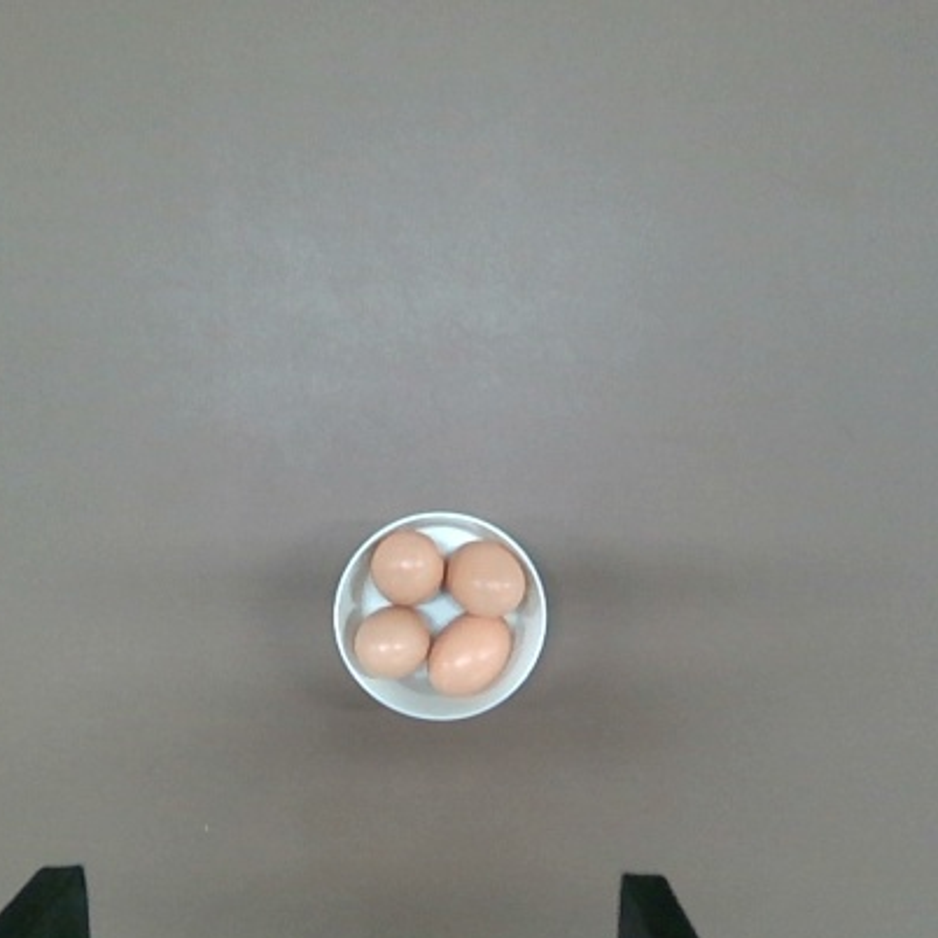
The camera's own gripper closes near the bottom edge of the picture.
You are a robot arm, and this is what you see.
Q1. How far from the tips of my gripper is the bowl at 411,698, in mm? A rough figure will do. Use a full sentence.
A1. Measured at the fingertips, my distance to the bowl is 365 millimetres.

Q2. sideways + vertical offset from gripper axis to the topmost egg at 407,565
[mm] A rough figure will do. Use a full sentence.
A2. Pointing the fingers straight at the topmost egg at 407,565 calls for a shift of 6 millimetres to the right and 19 millimetres up.

Q3. I want to know how far the topmost egg at 407,565 is from the camera. [mm] A rough figure will do. Use a full sentence.
A3. The z-distance from the camera to the topmost egg at 407,565 is 499 millimetres.

